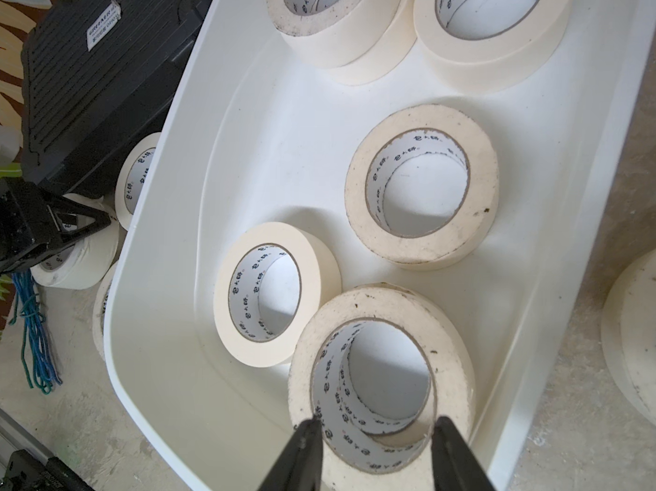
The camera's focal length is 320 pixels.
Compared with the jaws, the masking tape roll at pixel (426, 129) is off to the right.
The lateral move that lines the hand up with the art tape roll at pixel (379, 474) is 0.3 cm right.
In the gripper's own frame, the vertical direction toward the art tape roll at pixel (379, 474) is down.
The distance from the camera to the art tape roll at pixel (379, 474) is 17.5 cm.
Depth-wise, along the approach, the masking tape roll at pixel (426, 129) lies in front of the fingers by 19.5 cm.
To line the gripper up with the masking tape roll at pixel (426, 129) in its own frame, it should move 3.9 cm right and 6.1 cm up.
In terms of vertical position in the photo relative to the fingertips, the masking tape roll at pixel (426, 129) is further up.
